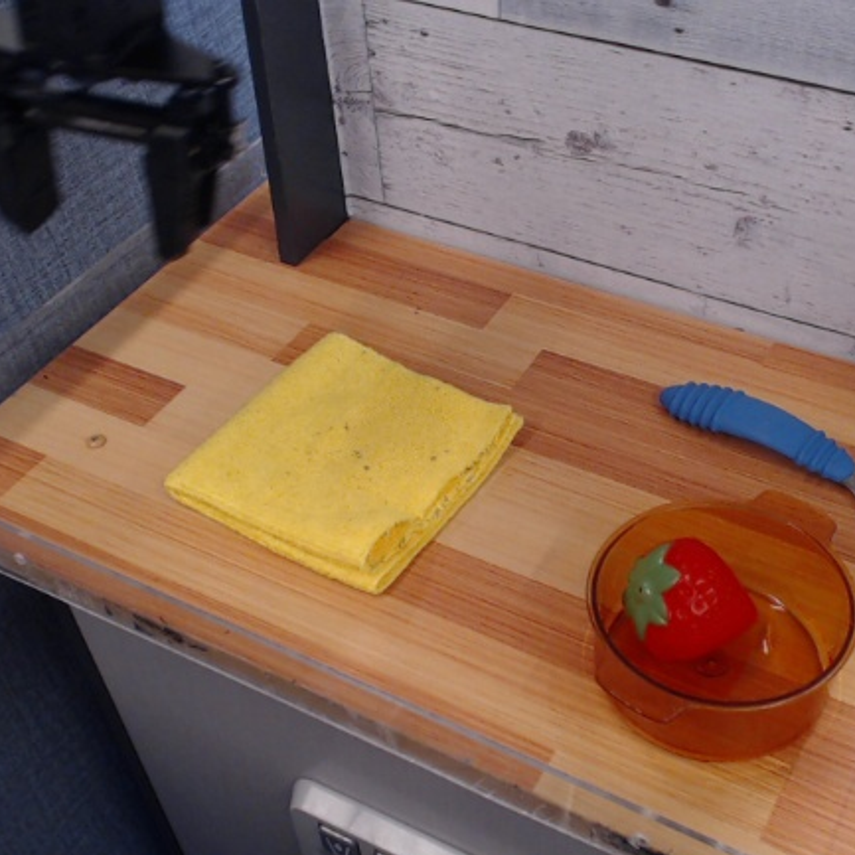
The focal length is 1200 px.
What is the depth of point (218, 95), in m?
0.37
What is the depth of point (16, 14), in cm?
35.9
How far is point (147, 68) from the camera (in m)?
0.37
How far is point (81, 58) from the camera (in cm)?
36.4
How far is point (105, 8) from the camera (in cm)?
35.8
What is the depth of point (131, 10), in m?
0.37
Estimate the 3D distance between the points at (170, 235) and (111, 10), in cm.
7.2
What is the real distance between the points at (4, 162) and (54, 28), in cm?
5.4
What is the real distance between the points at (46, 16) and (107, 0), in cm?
1.9
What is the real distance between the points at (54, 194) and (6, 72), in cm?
4.8
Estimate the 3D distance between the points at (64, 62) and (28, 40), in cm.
1.2
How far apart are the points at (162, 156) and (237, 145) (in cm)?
2.4
